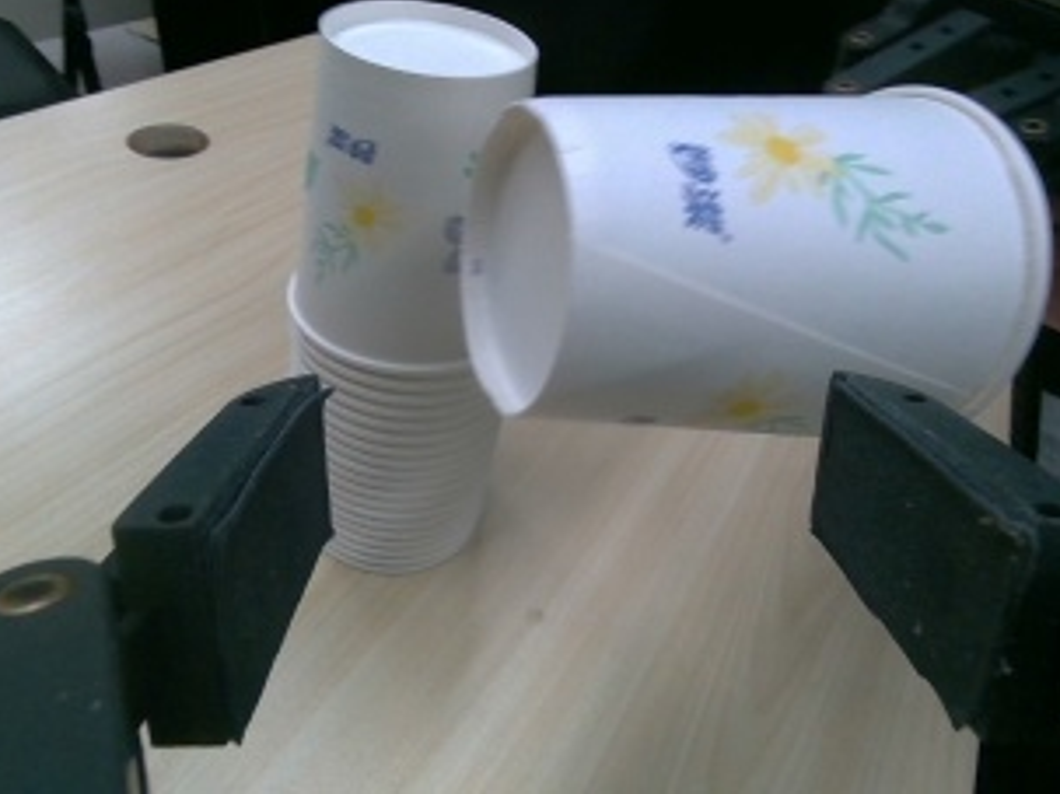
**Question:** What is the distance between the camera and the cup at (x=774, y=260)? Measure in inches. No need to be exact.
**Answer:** The depth is 5 inches.

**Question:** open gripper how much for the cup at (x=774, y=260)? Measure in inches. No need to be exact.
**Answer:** Best guess: 2 inches.

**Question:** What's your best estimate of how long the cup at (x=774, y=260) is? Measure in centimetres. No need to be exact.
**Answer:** Maybe 11 centimetres.

